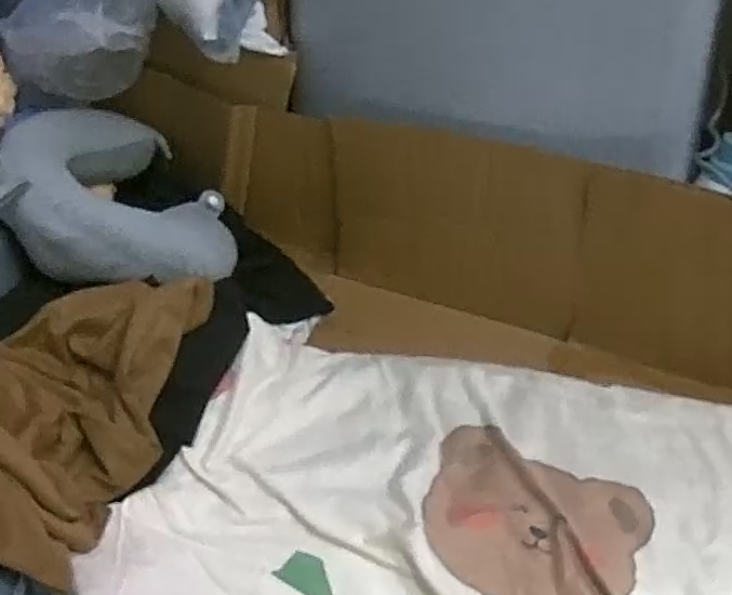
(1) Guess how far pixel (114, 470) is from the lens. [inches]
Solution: 26.4
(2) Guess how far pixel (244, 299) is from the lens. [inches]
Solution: 34.1
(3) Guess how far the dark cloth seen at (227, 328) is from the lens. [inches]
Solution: 30.3
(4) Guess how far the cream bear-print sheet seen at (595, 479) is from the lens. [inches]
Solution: 27.4
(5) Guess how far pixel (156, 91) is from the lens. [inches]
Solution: 35.5
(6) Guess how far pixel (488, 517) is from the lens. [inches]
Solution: 26.3
